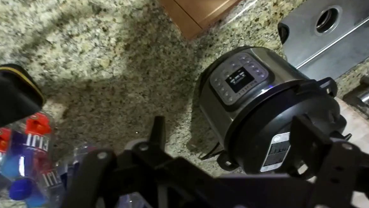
<question>What's the camera's distance to the steel sink at (x=339, y=31)?</question>
<answer>89.3 centimetres</answer>
<question>Which is the more distant of the spot at (x=193, y=76) and the black yellow-trimmed case at (x=9, y=95)?</question>
<answer>the spot at (x=193, y=76)</answer>
<question>Please compute the straight-line distance between the steel sink at (x=339, y=31) and the black yellow-trimmed case at (x=9, y=95).</question>
<answer>105.5 centimetres</answer>
<question>From where this photo was taken, how far away is the spot at (x=242, y=29)?</question>
<answer>53.2 centimetres</answer>
<question>Tell me if the spot at (x=136, y=131) is farther away than the spot at (x=84, y=95).</question>
<answer>yes</answer>
<question>Could you check if the spot at (x=82, y=129) is closer to the camera than 100 centimetres?</question>
<answer>yes</answer>
<question>How far away from the viewer does the spot at (x=294, y=9) sit?</question>
<answer>54.8 centimetres</answer>
